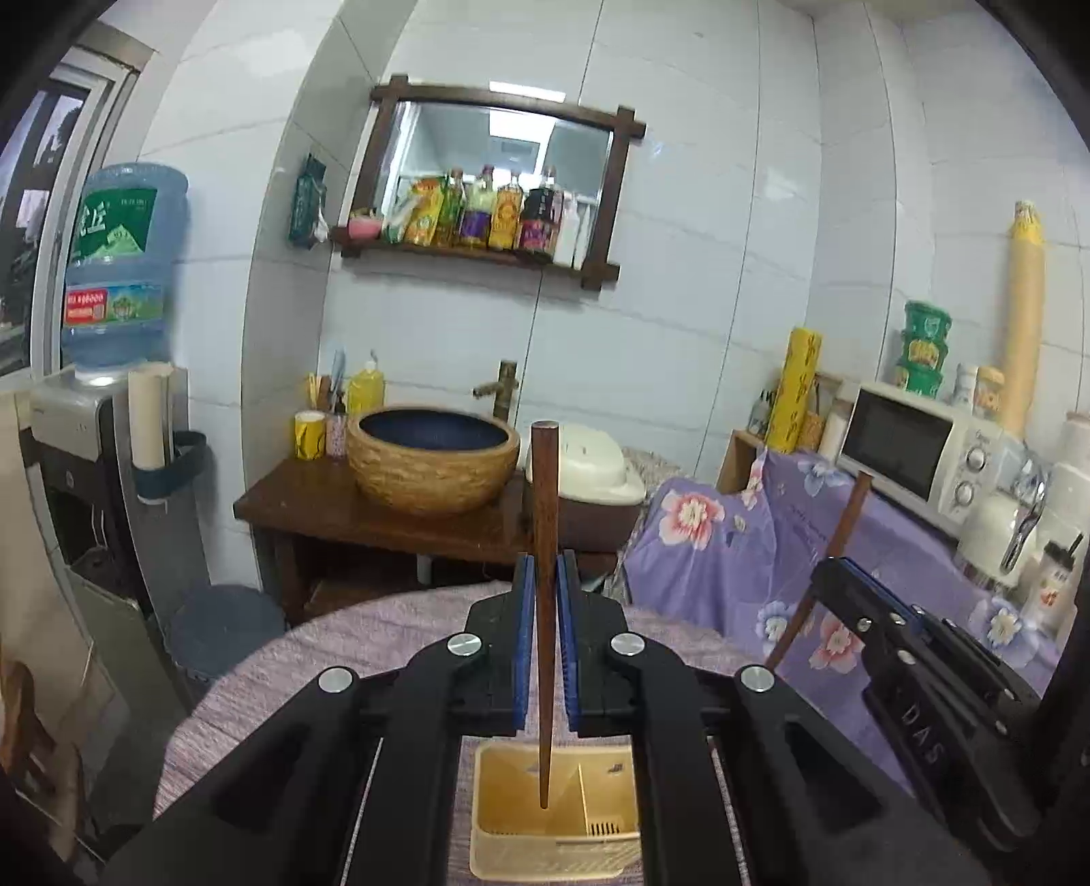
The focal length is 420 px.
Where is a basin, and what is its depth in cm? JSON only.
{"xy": [433, 457], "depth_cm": 73.3}
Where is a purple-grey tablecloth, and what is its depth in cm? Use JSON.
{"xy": [382, 641], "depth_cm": 46.8}
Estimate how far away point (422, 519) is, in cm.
79.1
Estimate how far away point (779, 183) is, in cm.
100.9
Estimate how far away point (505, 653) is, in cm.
8.4
